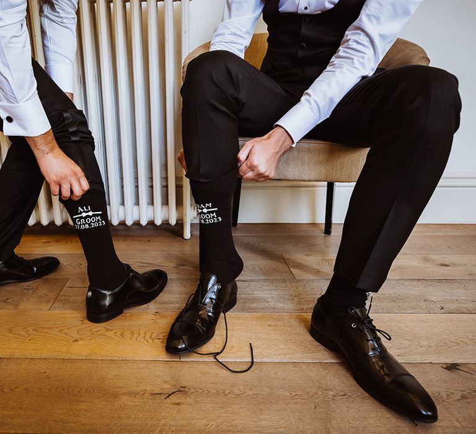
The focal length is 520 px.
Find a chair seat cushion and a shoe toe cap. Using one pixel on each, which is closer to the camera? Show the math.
Chair seat cushion: pixel (320, 161), depth: about 122.9 cm
Shoe toe cap: pixel (412, 398), depth: about 88.5 cm
Comparison: 88.5 < 122.9
Closer: shoe toe cap
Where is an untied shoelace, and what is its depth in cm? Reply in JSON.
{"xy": [224, 345], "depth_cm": 105.7}
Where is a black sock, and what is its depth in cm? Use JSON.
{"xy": [217, 227], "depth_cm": 107.2}
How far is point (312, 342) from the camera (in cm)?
107.5
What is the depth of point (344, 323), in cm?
100.6
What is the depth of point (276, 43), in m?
1.28
